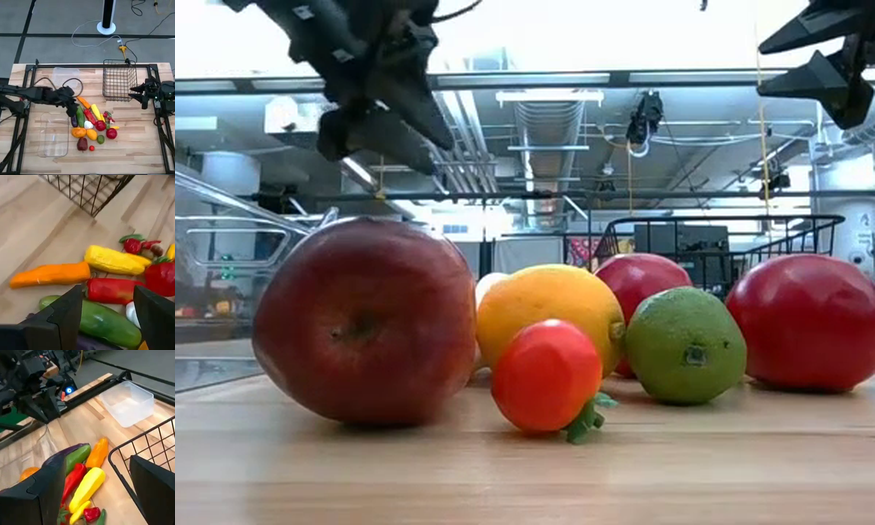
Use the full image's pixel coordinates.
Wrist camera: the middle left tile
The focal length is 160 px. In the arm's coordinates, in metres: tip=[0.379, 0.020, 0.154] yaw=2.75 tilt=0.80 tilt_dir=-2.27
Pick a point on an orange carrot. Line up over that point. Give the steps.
Orange carrot: at (51, 274)
Spot straight below the gripper: (71, 313)
Offset right in the image ~ -0.037 m
Offset up in the image ~ 0.053 m
Image right, in the arm's axes = (cos(yaw), sin(yaw)) = (cos(2.75), sin(2.75)) = (-0.924, 0.382)
Image up, in the arm's axes = (-sin(yaw), cos(yaw)) = (-0.382, -0.924)
Move = offset right * image right + offset up * image up = -0.037 * (-0.924, 0.382) + 0.053 * (-0.382, -0.924) = (0.014, -0.063) m
Goal = tip + move = (0.379, 0.020) + (0.014, -0.063) = (0.393, -0.043) m
Length of the move = sqrt(0.014**2 + (-0.063)**2) = 0.065 m
Lined up already (within 0.02 m)? 0.065 >= 0.02, so no
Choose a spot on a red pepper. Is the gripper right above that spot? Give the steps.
Red pepper: at (115, 290)
Spot straight below the gripper: (71, 313)
Offset right in the image ~ 0.063 m
Offset up in the image ~ 0.035 m
Image right, in the arm's axes = (cos(yaw), sin(yaw)) = (cos(2.75), sin(2.75)) = (-0.924, 0.382)
Image up, in the arm's axes = (-sin(yaw), cos(yaw)) = (-0.382, -0.924)
Move = offset right * image right + offset up * image up = 0.063 * (-0.924, 0.382) + 0.035 * (-0.382, -0.924) = (-0.072, -0.008) m
Goal = tip + move = (0.379, 0.020) + (-0.072, -0.008) = (0.307, 0.012) m
Length of the move = sqrt((-0.072)**2 + (-0.008)**2) = 0.072 m
Lined up (within 0.02 m)? 0.072 >= 0.02, so no
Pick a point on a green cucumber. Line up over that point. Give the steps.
Green cucumber: at (104, 323)
Spot straight below the gripper: (71, 313)
Offset right in the image ~ 0.043 m
Offset up in the image ~ -0.017 m
Image right, in the arm's axes = (cos(yaw), sin(yaw)) = (cos(2.75), sin(2.75)) = (-0.924, 0.382)
Image up, in the arm's axes = (-sin(yaw), cos(yaw)) = (-0.382, -0.924)
Move = offset right * image right + offset up * image up = 0.043 * (-0.924, 0.382) + (-0.017) * (-0.382, -0.924) = (-0.033, 0.032) m
Goal = tip + move = (0.379, 0.020) + (-0.033, 0.032) = (0.346, 0.052) m
Length of the move = sqrt((-0.033)**2 + 0.032**2) = 0.046 m
Lined up already (within 0.02 m)? 0.046 >= 0.02, so no
